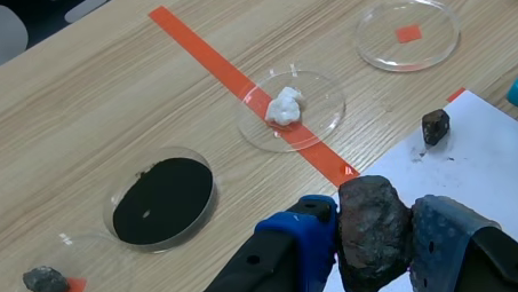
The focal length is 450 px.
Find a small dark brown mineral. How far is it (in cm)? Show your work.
Position in the image: (437, 123)
Opposite edges: (434, 111), (437, 141)
Size in pixels = √((437 - 434)² + (141 - 111)²) = 30 px
Physical size ≈ 2.2 cm
Depth = focal length × physical size / size in pixels = 450 × 2.2 / 30 = 33.0 cm
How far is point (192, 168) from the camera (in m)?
0.36
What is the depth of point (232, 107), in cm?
39.3
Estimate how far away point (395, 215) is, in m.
0.14
